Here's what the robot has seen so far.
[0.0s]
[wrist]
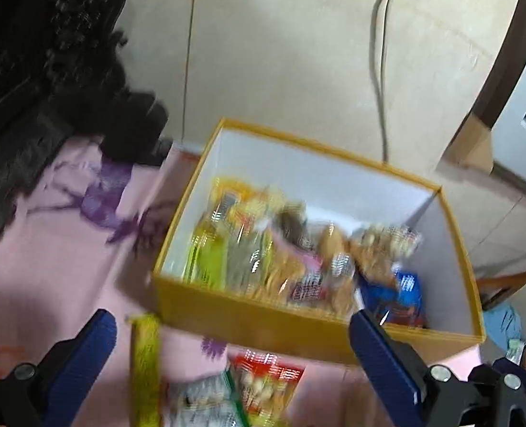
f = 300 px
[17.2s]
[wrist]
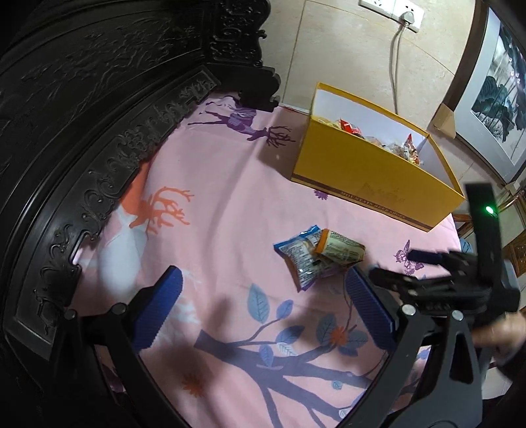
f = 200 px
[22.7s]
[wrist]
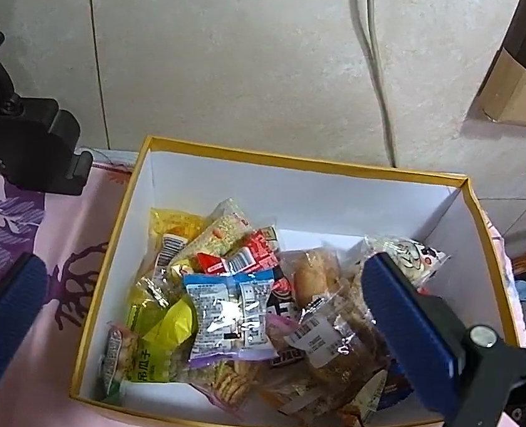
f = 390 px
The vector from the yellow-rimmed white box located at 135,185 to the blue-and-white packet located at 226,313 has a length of 0.13 m.
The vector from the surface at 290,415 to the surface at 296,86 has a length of 0.33 m.
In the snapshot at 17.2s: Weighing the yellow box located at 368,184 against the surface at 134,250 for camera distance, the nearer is the surface at 134,250.
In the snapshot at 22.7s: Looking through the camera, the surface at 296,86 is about 0.41 m away.
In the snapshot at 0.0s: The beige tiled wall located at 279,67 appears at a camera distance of 0.39 m.
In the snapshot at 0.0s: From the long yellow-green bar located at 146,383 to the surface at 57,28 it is 0.43 m.
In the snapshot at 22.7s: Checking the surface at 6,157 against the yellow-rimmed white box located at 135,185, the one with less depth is the yellow-rimmed white box located at 135,185.
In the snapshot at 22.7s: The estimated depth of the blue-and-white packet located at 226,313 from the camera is 0.29 m.
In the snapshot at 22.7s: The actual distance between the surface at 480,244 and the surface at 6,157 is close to 0.50 m.
